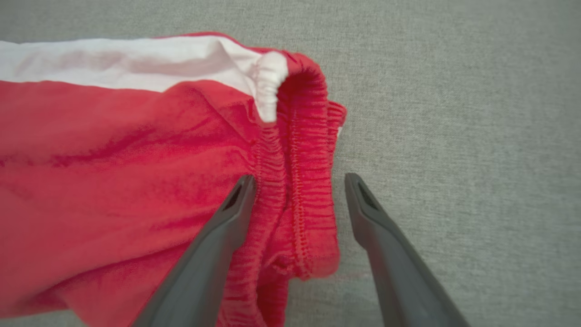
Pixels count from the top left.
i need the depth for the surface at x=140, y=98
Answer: 0.123 meters.
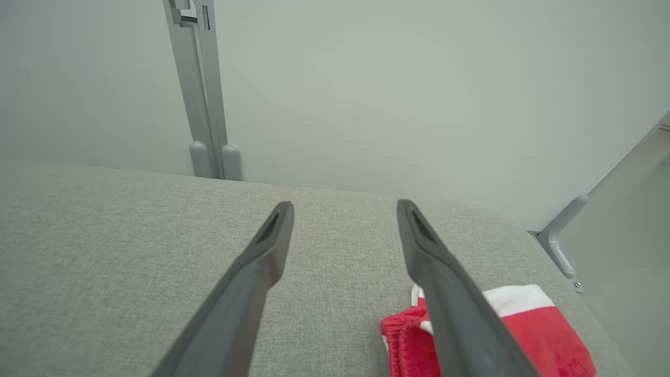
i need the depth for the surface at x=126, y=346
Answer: 0.164 meters.
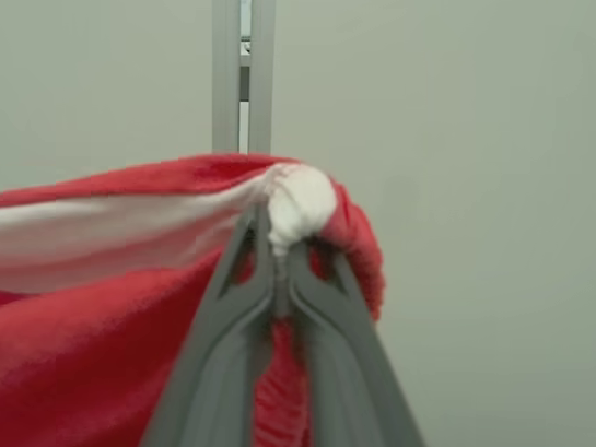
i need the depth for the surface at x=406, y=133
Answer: 0.706 meters.
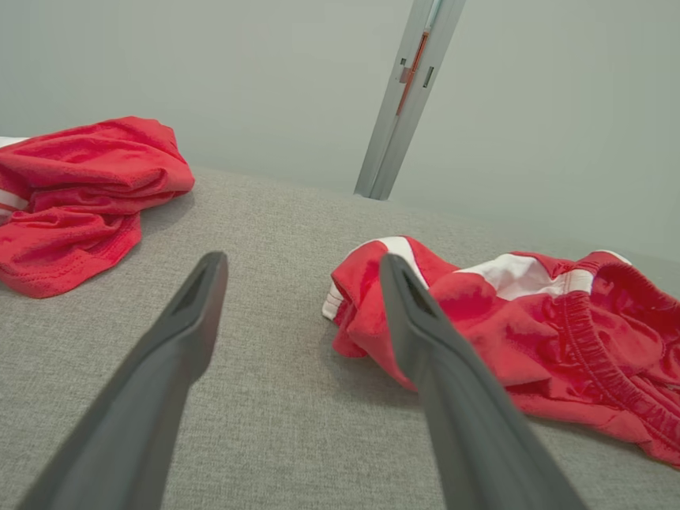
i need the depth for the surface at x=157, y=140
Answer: 0.372 meters.
